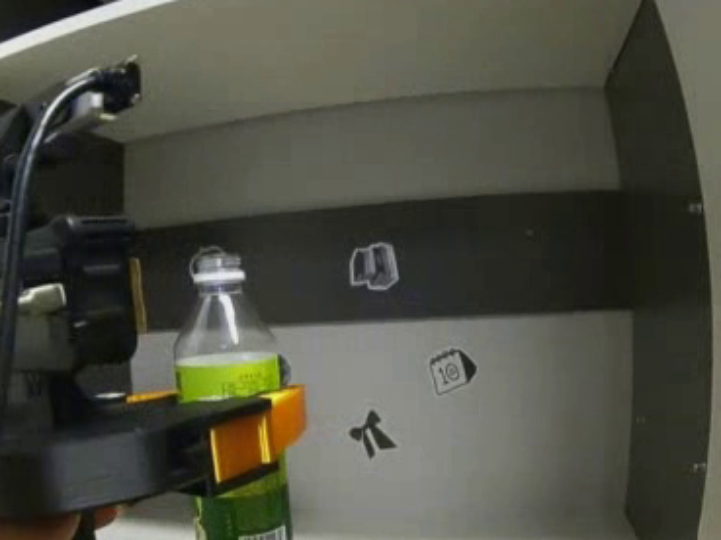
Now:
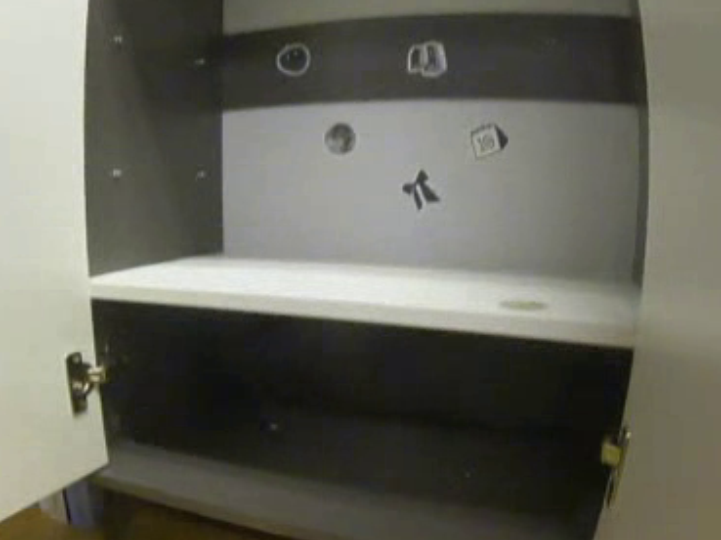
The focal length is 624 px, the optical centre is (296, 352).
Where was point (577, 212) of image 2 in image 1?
[561, 450]
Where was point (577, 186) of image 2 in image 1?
[559, 420]
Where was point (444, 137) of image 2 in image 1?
[397, 369]
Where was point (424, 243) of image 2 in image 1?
[379, 501]
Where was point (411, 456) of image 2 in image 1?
out of view
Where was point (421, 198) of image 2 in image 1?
[372, 445]
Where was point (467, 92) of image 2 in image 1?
[424, 309]
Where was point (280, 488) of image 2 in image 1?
out of view
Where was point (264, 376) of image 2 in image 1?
out of view
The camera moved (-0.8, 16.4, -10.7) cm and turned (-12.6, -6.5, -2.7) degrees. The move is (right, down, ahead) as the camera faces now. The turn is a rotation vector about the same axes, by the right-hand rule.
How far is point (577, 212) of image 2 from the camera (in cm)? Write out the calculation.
Same point in image 1: (561, 450)
Lens distortion: too large to triangulate
Estimated depth ≈ 57.9 cm
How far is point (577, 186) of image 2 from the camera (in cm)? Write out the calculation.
Same point in image 1: (559, 420)
Lens distortion: too large to triangulate
Estimated depth ≈ 57.1 cm
